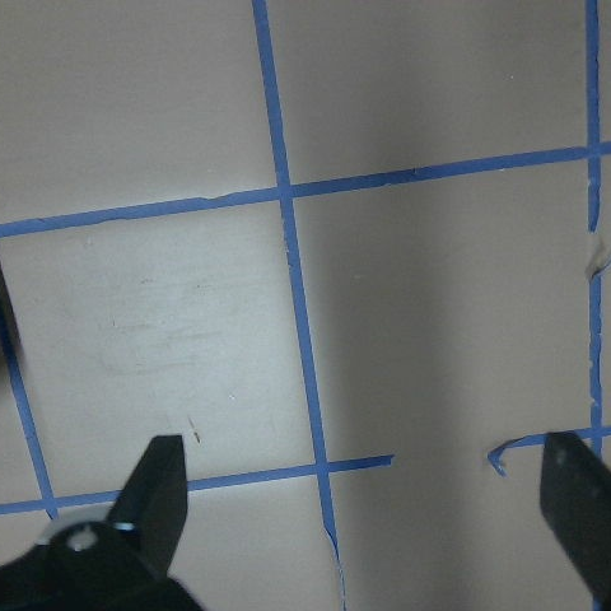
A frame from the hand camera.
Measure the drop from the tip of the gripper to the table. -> 31.5 centimetres
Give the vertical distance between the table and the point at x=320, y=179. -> 0.0 centimetres
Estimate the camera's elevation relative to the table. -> 45.9 centimetres
